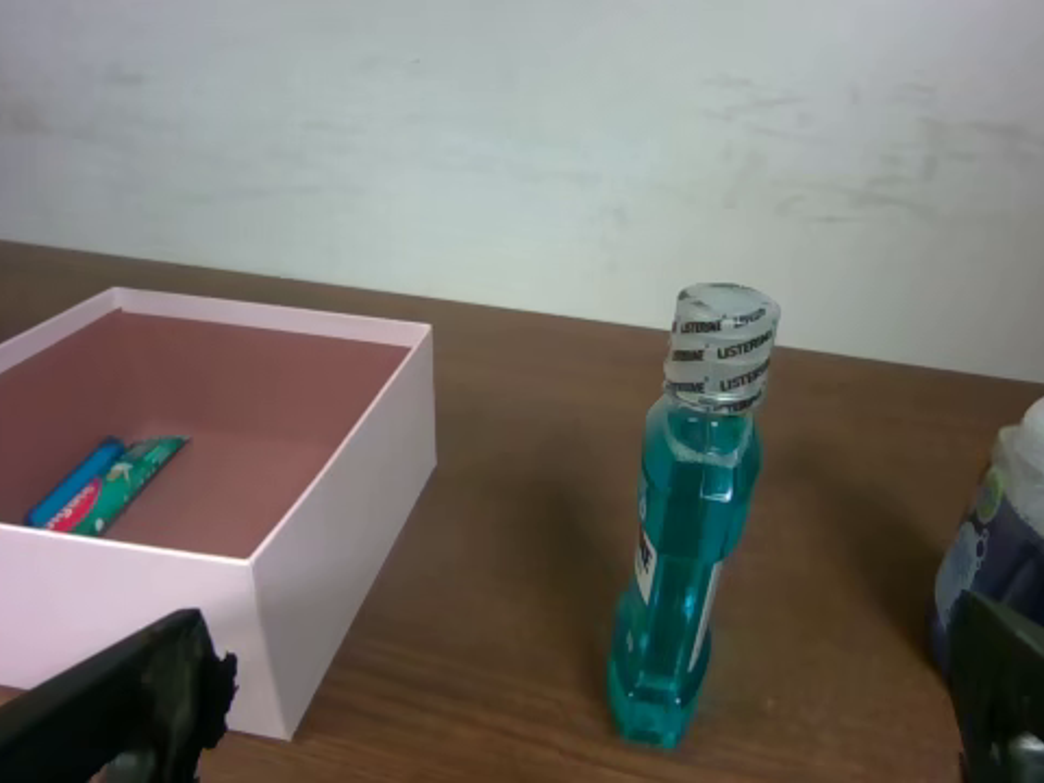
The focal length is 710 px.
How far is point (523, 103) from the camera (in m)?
0.564
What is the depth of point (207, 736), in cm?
9.3
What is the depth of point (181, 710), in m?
0.087
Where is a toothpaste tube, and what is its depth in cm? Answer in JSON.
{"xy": [88, 514], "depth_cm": 34.9}
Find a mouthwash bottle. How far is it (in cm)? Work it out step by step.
Pixel: (701, 457)
Edge pixels: (637, 506), (744, 523)
Size in pixels = sqrt((744 - 637)^2 + (523 - 506)^2) = 108 px
Physical size ≈ 3.4 cm
Depth = focal length * physical size / size in pixels = 710 * 3.4 / 108 = 22.4 cm
